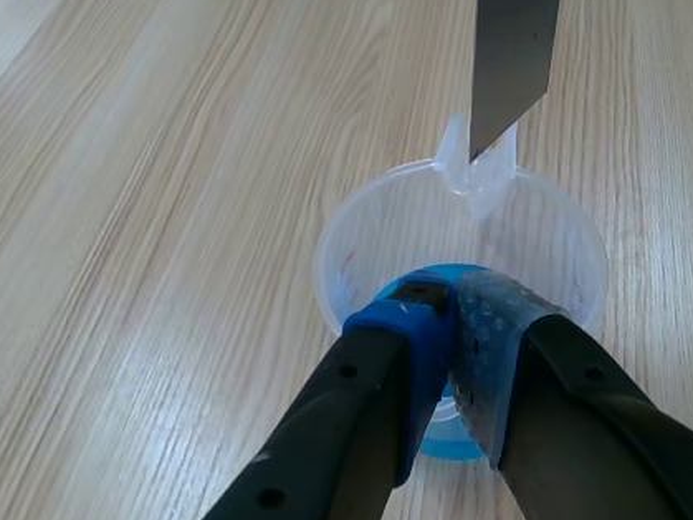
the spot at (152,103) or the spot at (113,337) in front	The spot at (113,337).
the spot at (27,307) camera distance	13.0 inches.
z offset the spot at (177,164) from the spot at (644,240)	2.9 inches.
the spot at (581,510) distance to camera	3.2 inches.
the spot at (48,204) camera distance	14.7 inches.
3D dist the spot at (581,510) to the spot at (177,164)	13.3 inches.
